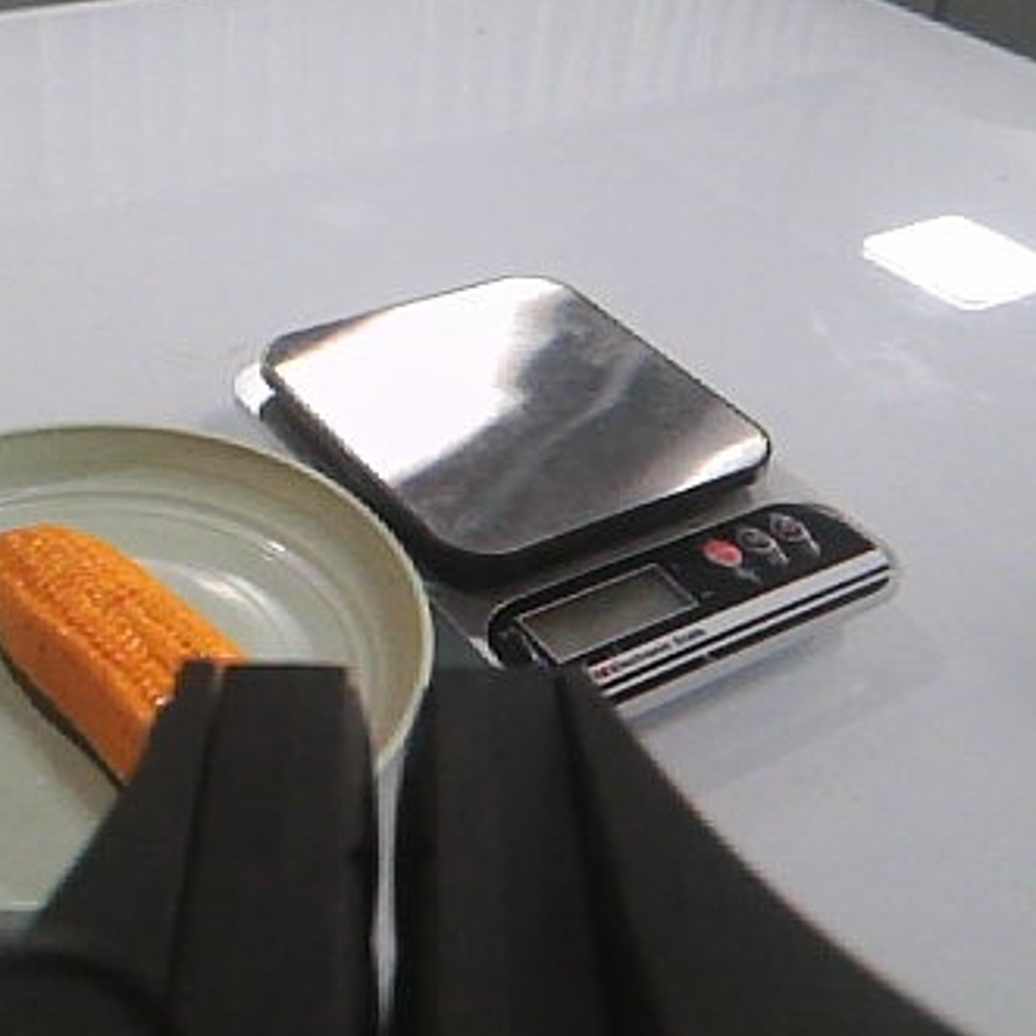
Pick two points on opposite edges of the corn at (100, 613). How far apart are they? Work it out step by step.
Actual size ~ 4.4 cm
Edge pixels: (32, 687), (143, 567)
Size in the image = sqrt((143 - 32)**2 + (687 - 567)**2) = 163 px
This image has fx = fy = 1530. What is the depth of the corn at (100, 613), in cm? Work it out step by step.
Depth = focal length * actual size / size in the image = 1530 * 4.4 / 163 = 41.3 cm
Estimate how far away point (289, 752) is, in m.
0.100
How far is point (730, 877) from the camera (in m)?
0.083
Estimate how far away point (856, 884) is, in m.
0.414
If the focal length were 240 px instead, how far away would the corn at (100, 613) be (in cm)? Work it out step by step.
Depth = focal length * actual size / size in the image = 240 * 4.4 / 163 = 6.5 cm
